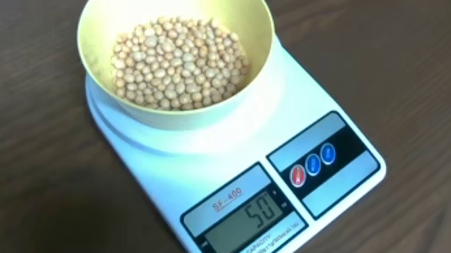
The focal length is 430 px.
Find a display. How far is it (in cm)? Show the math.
Position in the image: (257, 214)
Opposite edges: (212, 247), (275, 202)
Size in the image = √((275 − 212)² + (247 − 202)²) = 77 px
Real size ≈ 5.1 cm
Depth = focal length × real size ÷ size in the image = 430 × 5.1 ÷ 77 = 28.5 cm
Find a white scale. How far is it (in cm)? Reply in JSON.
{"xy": [252, 180], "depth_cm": 28.6}
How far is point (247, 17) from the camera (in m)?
0.288
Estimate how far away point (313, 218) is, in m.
0.285
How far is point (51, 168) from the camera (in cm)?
30.0
